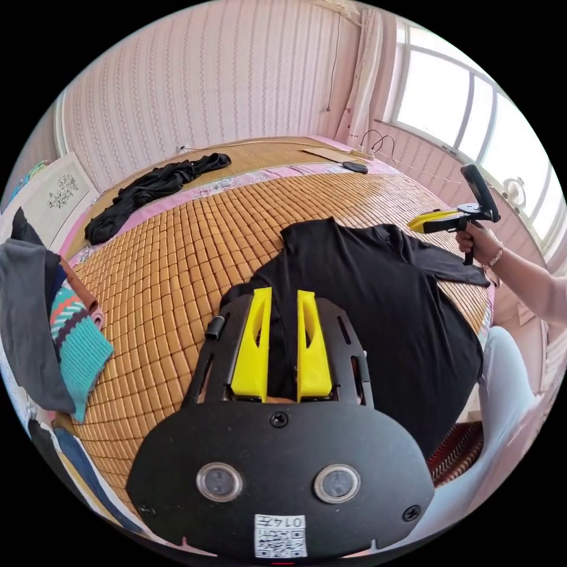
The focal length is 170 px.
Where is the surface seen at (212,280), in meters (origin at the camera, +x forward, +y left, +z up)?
(0.312, 0.146, 0.017)

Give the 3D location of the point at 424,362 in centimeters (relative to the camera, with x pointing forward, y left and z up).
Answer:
(23.3, -26.6, -14.1)

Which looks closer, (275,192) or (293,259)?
(293,259)

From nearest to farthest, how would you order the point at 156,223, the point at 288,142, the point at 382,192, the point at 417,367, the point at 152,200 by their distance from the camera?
the point at 417,367
the point at 156,223
the point at 152,200
the point at 382,192
the point at 288,142

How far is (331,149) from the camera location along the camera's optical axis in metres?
0.974

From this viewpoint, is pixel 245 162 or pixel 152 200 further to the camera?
pixel 245 162

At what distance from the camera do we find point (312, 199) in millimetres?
496

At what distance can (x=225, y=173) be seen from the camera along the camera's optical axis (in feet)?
2.030

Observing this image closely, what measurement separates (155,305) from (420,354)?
1.743 feet

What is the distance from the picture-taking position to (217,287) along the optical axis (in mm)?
303

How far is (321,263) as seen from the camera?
34.3 cm

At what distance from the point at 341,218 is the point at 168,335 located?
0.513 m

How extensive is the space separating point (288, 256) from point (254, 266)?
0.073 metres

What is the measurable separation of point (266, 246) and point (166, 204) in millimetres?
470

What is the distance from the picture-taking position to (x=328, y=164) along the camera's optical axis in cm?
74.2

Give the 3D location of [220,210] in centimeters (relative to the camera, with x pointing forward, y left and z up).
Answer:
(44.8, 19.8, 23.6)

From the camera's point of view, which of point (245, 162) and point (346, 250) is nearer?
point (346, 250)

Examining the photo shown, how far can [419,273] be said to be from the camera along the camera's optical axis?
34.6 centimetres

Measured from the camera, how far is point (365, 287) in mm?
319

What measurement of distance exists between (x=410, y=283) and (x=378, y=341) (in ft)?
0.611

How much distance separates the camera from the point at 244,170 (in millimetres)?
635

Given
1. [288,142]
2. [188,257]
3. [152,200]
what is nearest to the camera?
[188,257]

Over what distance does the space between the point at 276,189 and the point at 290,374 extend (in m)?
0.565
